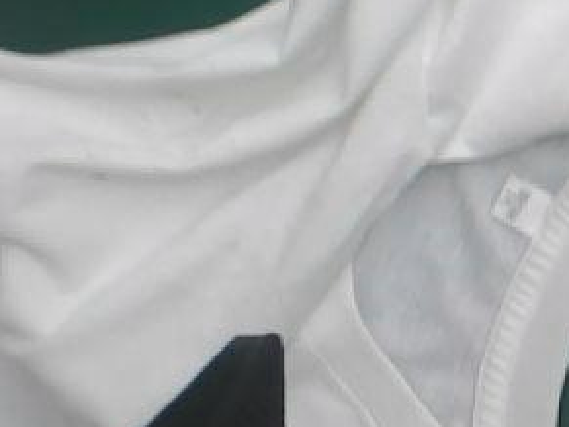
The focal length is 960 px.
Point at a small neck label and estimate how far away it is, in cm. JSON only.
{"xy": [521, 200], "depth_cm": 30.8}
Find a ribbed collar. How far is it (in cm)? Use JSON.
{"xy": [550, 304], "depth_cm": 30.3}
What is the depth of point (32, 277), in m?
0.342
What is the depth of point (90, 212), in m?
0.338
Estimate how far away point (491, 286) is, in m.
0.309
